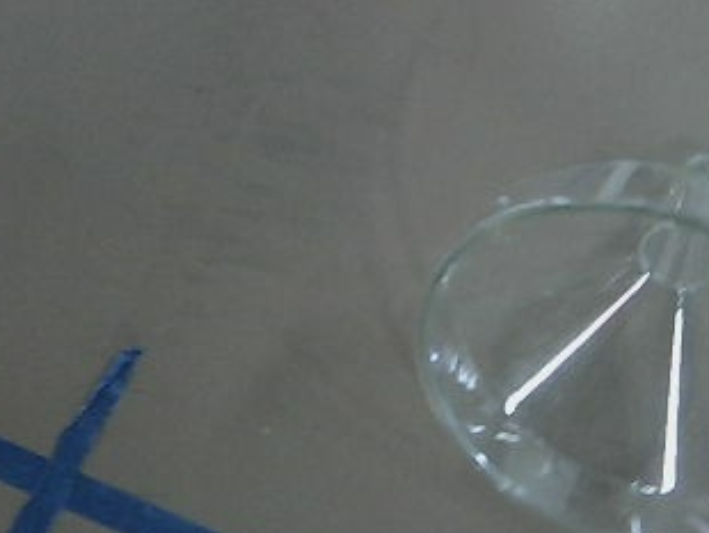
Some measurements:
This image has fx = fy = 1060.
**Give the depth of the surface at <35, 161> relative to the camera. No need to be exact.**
0.32 m

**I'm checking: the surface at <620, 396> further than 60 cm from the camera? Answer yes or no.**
No

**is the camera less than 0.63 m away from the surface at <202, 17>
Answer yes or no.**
Yes

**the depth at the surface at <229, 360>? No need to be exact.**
0.31 m

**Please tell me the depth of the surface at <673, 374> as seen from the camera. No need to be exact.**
0.32 m

